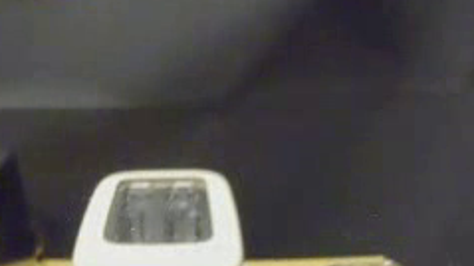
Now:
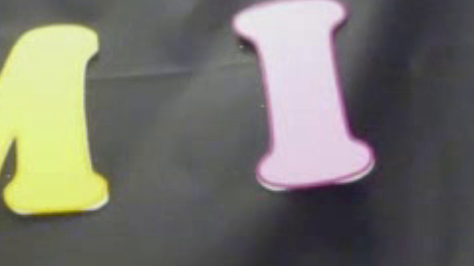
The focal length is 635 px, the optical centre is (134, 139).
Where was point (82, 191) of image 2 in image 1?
out of view
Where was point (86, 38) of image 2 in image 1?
out of view
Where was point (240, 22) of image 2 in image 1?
out of view
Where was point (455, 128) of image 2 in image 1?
out of view
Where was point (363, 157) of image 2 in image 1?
out of view
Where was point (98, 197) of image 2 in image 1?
out of view
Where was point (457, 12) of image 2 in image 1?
out of view
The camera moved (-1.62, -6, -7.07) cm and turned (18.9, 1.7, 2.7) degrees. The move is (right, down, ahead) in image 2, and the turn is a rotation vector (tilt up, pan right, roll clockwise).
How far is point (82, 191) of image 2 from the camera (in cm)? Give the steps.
Match in image 1: out of view, so can't triangulate
Depth by eye ≈ 88.2 cm
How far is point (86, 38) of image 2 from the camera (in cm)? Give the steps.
Match in image 1: out of view, so can't triangulate
Depth by eye ≈ 91.6 cm
